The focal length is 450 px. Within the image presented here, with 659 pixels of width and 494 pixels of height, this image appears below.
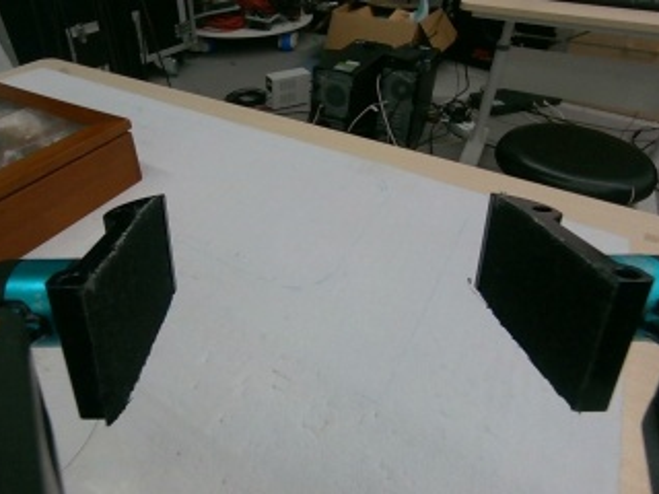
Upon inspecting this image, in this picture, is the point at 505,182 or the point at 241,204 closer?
the point at 241,204

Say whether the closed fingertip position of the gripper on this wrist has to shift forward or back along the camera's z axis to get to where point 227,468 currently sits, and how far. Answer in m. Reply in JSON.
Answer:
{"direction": "forward", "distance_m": 0.116}

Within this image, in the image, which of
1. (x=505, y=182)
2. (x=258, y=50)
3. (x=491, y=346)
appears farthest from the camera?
(x=258, y=50)

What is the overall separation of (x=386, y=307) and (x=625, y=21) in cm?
116.3

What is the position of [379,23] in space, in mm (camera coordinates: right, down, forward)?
(260, -1174, 2371)

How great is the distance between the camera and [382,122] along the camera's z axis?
1.77m

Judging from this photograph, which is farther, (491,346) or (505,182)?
(505,182)

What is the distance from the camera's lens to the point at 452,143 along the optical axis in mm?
1965

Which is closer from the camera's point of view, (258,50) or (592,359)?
(592,359)

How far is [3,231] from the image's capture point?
312 mm

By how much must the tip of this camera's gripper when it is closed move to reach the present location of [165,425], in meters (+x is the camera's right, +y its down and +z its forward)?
(-0.091, 0.094, 0.131)

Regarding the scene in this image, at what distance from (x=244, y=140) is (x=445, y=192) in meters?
0.22

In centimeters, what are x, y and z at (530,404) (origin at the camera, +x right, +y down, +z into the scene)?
(11.7, 9.2, 27.2)

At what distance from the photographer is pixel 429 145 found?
6.388 ft

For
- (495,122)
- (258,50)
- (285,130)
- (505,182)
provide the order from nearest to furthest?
1. (505,182)
2. (285,130)
3. (495,122)
4. (258,50)

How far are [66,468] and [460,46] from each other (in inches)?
113.33

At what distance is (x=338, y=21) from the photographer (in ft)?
8.12

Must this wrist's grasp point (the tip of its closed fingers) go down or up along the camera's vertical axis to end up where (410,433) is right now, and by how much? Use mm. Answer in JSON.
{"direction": "down", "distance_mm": 97}

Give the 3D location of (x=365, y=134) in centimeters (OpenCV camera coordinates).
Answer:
(13.9, -44.6, 179.6)

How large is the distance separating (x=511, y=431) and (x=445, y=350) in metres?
0.06

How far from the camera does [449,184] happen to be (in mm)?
464

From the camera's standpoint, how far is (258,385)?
0.27 meters

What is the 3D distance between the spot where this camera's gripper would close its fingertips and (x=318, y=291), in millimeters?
218

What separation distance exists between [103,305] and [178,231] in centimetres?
31.0

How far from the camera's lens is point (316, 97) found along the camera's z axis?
1678 millimetres

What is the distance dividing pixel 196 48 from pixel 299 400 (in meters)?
2.78

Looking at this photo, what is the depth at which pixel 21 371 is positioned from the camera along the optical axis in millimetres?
55
